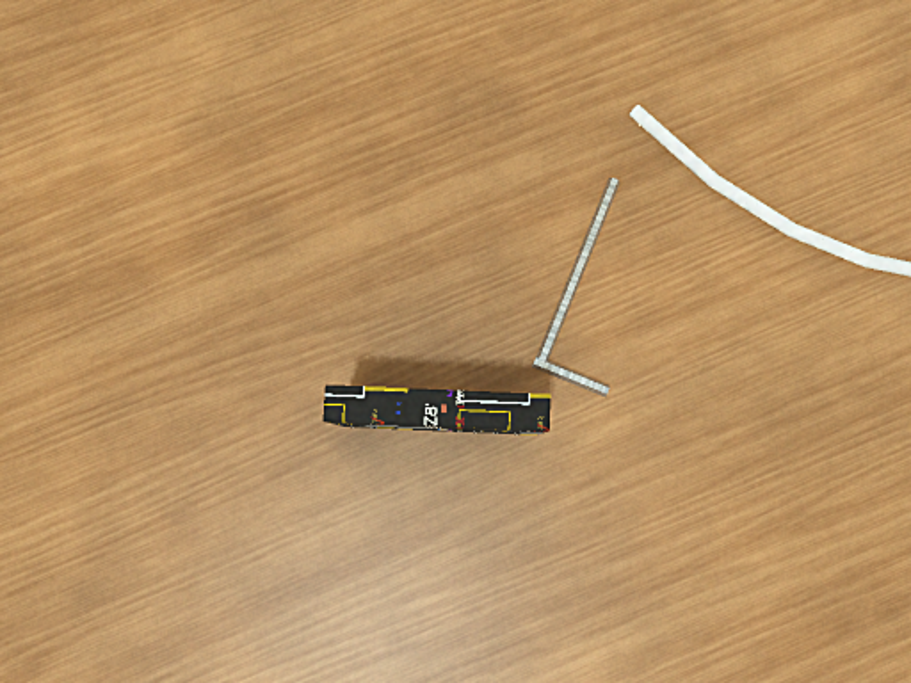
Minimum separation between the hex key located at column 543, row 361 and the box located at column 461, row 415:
1.3 centimeters
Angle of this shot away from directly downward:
8 deg
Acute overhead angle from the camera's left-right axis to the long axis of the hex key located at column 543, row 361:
67 deg
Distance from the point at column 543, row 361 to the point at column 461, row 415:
6.5 centimeters
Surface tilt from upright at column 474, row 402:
89 deg
